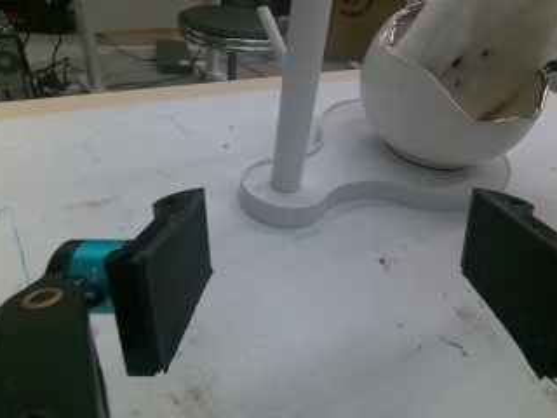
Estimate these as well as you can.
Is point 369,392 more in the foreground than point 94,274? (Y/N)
N
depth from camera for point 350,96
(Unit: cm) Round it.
43 cm
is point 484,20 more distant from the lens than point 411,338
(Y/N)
Y
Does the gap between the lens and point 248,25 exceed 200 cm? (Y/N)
N
